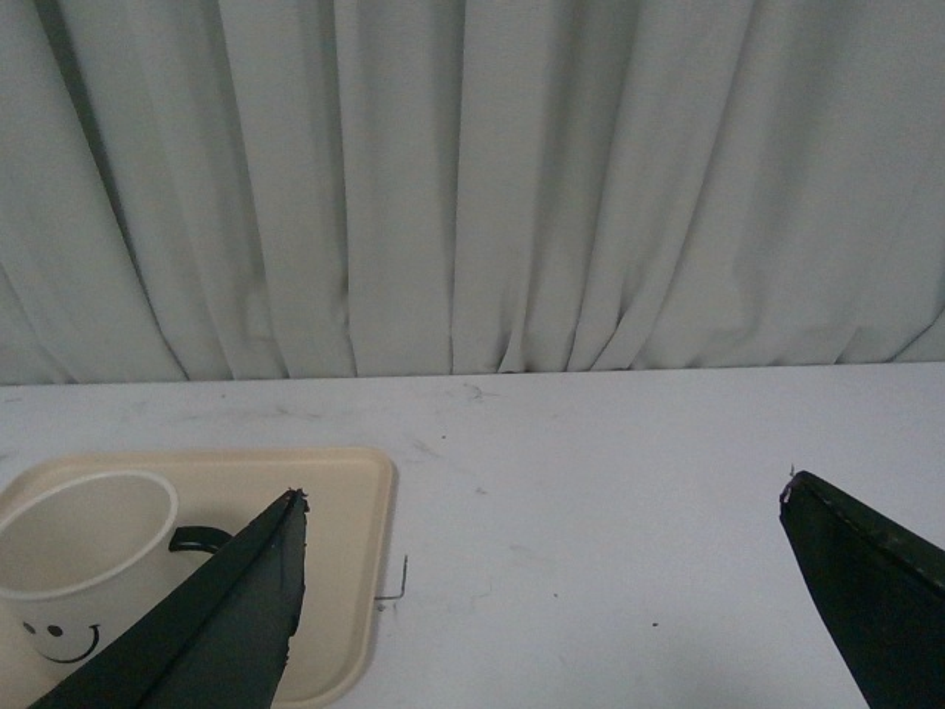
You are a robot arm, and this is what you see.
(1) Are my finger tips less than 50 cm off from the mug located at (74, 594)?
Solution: Yes
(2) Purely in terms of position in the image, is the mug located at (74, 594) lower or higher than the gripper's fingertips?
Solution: Lower
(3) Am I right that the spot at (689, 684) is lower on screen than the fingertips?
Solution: Yes
